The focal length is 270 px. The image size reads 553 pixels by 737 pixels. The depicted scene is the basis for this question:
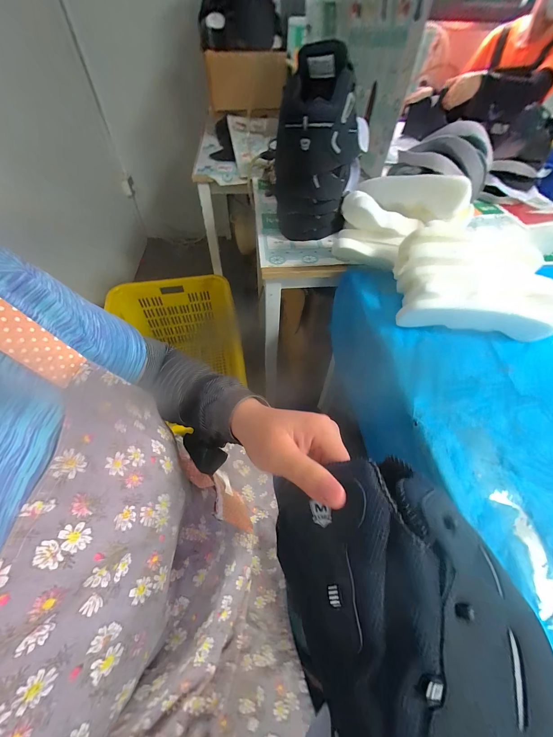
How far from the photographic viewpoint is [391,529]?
0.160 metres

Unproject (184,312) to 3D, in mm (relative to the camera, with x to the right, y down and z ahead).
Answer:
(-454, -276, 1326)

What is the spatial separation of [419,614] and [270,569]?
468 mm

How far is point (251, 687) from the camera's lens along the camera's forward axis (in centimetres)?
36.9

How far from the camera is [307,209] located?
2.048 ft

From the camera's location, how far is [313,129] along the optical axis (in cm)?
49.0

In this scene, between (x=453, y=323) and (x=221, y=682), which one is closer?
(x=221, y=682)

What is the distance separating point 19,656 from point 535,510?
507 millimetres

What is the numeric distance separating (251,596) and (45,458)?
0.480 m

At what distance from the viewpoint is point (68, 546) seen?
0.181 m

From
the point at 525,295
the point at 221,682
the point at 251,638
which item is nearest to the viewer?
the point at 221,682

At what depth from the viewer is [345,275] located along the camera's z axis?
0.655m

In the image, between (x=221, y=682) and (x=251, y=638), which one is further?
(x=251, y=638)

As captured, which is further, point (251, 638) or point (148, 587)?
point (251, 638)

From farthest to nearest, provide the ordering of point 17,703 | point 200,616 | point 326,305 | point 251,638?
point 326,305
point 251,638
point 200,616
point 17,703

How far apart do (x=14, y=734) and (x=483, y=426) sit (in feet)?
1.768

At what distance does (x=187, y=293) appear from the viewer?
124.8 centimetres

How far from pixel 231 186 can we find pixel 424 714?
1.190 m

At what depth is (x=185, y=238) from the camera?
193.1 centimetres

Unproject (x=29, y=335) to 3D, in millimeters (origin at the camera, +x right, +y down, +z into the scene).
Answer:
(-178, -23, 193)

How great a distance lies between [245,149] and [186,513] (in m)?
1.256

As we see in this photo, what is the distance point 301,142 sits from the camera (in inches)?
19.59

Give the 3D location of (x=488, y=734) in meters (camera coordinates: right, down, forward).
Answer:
(0.098, 0.170, 0.124)
